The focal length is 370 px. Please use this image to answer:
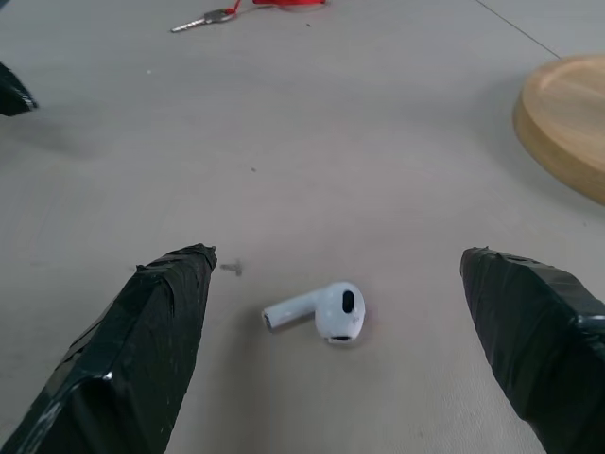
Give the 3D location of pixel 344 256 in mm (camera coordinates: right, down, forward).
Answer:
(18, 11, 143)

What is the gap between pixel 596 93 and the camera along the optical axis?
7.86 inches

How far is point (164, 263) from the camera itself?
0.082m

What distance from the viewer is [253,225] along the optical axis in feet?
0.513

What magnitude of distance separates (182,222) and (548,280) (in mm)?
132

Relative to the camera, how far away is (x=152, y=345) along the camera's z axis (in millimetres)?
65

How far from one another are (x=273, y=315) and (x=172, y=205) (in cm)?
7.4

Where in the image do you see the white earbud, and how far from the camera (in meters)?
(323, 311), 0.121 meters

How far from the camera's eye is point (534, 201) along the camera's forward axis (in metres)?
0.162

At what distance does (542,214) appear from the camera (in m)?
0.157

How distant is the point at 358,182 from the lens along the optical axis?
171 mm

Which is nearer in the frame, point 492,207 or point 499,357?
point 499,357

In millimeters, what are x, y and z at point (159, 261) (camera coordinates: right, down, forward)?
(-31, 8, 83)

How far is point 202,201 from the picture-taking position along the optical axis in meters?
0.167

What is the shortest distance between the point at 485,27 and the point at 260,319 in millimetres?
286

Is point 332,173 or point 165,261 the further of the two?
point 332,173

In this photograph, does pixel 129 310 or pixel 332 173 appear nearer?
pixel 129 310

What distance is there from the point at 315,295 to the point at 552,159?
13.4 centimetres
